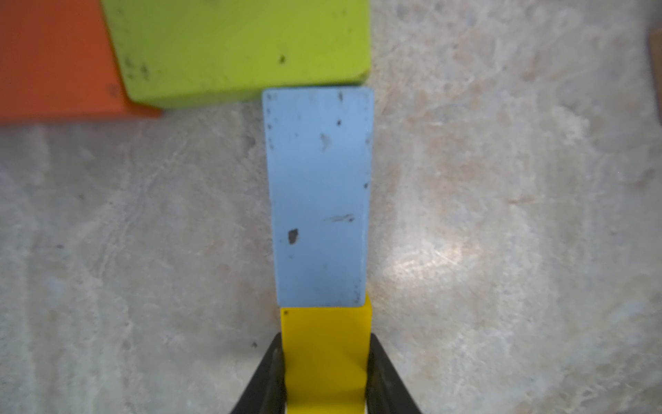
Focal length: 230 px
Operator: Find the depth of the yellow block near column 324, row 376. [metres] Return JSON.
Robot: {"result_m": 0.08}
